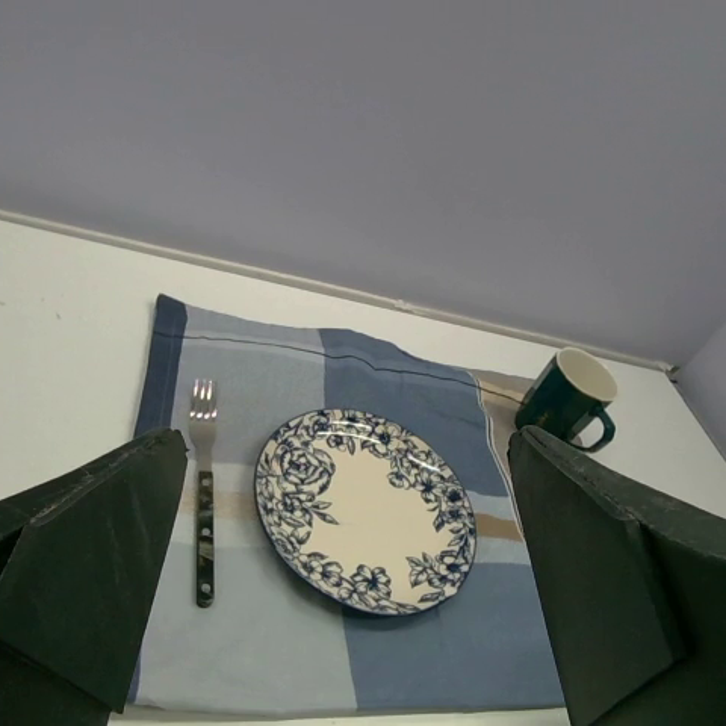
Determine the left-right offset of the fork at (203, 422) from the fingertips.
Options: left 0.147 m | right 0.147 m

left 0.147 m

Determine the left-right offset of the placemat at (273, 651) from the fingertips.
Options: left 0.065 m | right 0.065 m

left 0.065 m

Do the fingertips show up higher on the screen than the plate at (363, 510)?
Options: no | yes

yes

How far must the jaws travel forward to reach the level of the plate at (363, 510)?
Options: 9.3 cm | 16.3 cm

16.3 cm

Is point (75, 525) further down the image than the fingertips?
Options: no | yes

yes

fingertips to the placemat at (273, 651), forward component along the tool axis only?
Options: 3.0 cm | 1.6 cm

3.0 cm

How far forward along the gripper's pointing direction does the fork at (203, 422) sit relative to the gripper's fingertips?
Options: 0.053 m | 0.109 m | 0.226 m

0.226 m

